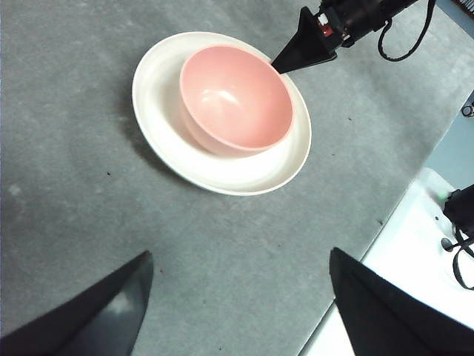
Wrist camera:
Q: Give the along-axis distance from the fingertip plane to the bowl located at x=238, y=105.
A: ~33.1 centimeters
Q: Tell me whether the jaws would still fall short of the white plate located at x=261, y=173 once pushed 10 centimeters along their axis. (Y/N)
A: Y
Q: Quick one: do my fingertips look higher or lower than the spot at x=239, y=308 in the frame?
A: higher
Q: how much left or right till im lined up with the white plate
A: 2.1 centimeters right
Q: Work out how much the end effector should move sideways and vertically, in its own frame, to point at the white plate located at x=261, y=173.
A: 2.1 centimeters right, then 6.2 centimeters down
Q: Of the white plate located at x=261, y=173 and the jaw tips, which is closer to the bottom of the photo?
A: the jaw tips
